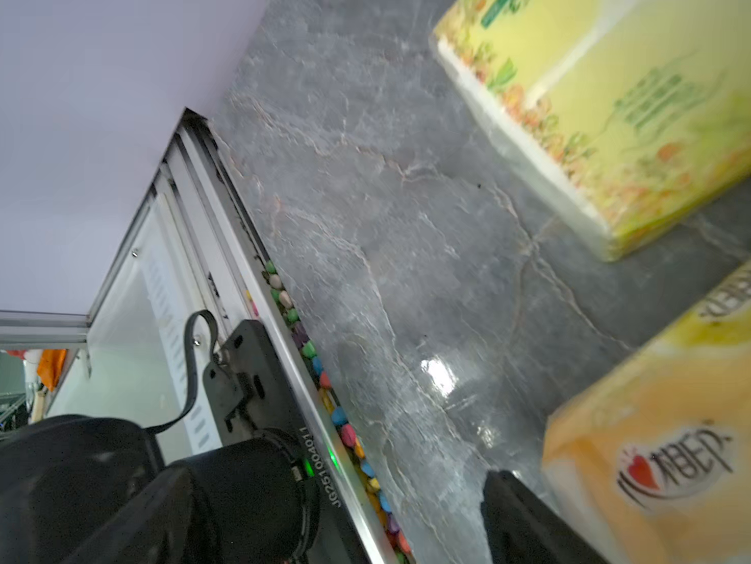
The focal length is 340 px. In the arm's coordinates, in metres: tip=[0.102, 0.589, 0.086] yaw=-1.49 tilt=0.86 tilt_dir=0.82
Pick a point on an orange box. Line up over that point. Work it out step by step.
Orange box: pixel (689, 478)
Spot straight below the gripper: (438, 440)
Offset right in the picture: about 0.076 m
Offset up in the picture: about 0.009 m (as if seen from straight overhead; perspective puts the point's pixel below the landing spot)
Picture right, in the arm's axes = (cos(yaw), sin(yaw)) = (cos(-1.49), sin(-1.49)) = (0.081, -0.997)
Picture up, in the arm's axes = (-sin(yaw), cos(yaw)) = (0.997, 0.081)
Move = offset right * picture right + offset up * picture up = 0.076 * (0.081, -0.997) + 0.009 * (0.997, 0.081) = (0.015, -0.075) m
New position = tip + move = (0.102, 0.589) + (0.015, -0.075) = (0.117, 0.514) m
Length of the move = sqrt(0.015^2 + (-0.075)^2) = 0.076 m
Lined up already (within 0.02 m)? 0.076 >= 0.02, so no
